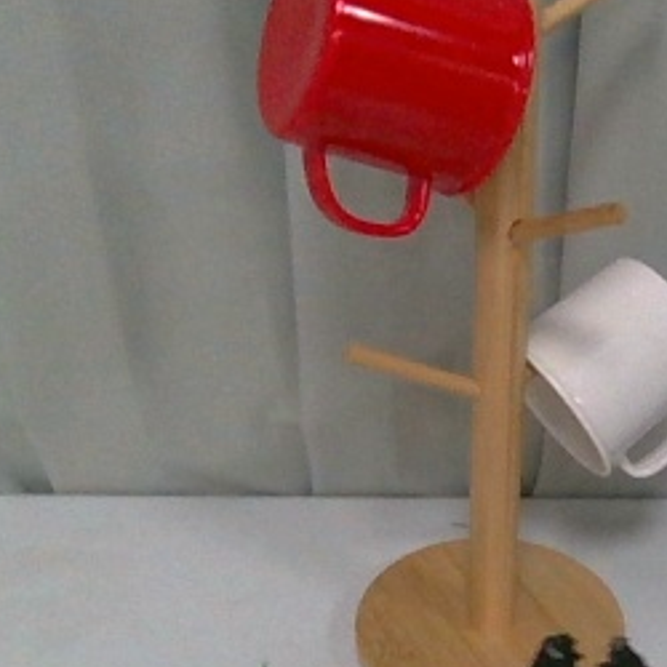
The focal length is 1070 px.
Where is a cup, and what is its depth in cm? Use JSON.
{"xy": [396, 65], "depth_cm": 32.5}
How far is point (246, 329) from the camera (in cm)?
52.2
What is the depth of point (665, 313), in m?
0.438
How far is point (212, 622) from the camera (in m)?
0.519
